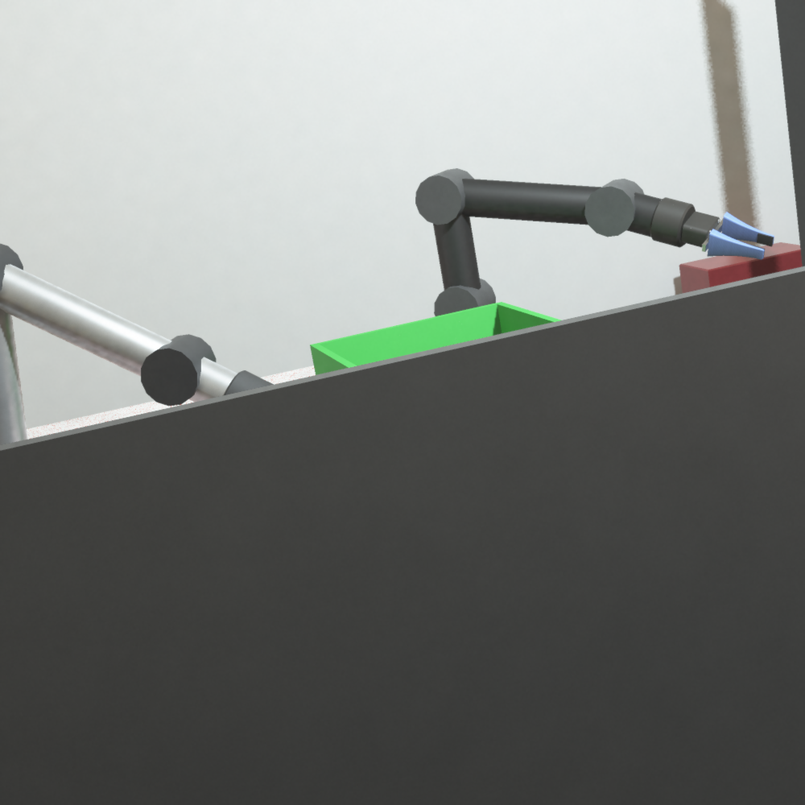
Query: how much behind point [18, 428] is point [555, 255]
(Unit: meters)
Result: 2.60 m
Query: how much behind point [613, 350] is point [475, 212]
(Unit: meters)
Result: 0.95 m
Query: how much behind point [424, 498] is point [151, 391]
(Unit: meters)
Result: 0.42 m
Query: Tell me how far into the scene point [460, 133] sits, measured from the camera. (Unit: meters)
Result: 4.23 m
